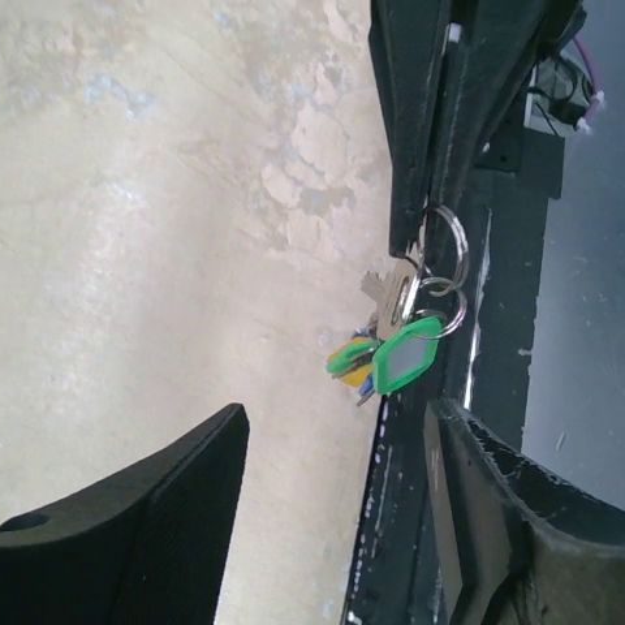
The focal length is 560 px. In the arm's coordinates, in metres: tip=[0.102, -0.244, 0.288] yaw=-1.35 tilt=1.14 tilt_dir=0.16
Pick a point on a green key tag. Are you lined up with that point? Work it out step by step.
Green key tag: at (404, 357)
Where the gripper would land if it went straight down: (310, 459)
Gap right in the picture ≈ 0.017 m
Gap up in the picture ≈ 0.016 m
Picture right, in the arm's axes = (cos(yaw), sin(yaw)) = (cos(-1.35), sin(-1.35)) = (0.219, -0.976)
Picture up, in the arm's axes = (-sin(yaw), cos(yaw)) = (0.976, 0.219)
Move = gap right · picture right + gap up · picture up = 0.017 · (0.219, -0.976) + 0.016 · (0.976, 0.219) = (0.019, -0.013) m
Target = tip + move = (0.102, -0.244) + (0.019, -0.013) = (0.121, -0.257) m
Length of the move = √(0.019² + (-0.013)²) = 0.023 m
Lined up (within 0.02 m)? 0.023 ≥ 0.02, so no
